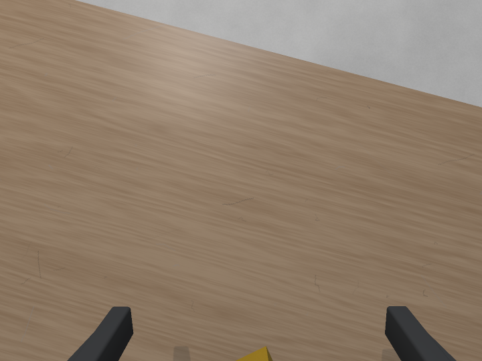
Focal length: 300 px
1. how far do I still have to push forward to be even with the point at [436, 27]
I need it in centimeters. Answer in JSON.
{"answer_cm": 10.0}
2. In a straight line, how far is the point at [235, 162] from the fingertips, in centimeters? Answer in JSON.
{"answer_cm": 8.9}
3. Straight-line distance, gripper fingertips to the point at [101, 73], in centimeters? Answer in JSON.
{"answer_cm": 16.2}
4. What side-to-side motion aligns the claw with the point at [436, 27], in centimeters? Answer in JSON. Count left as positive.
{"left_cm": -10.9}
